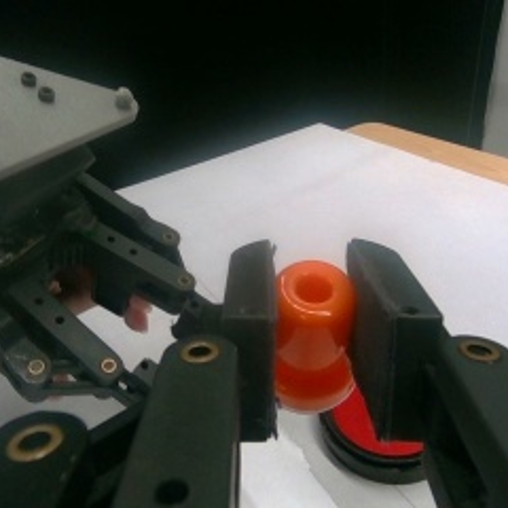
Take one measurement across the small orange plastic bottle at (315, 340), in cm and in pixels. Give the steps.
Physical size ≈ 3.3 cm
Opposite edges: (315, 261), (315, 413)
Size in pixels = 413 - 261 = 152 px
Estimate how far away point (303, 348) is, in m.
0.092
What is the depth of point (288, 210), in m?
0.441
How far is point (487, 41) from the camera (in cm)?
137.2
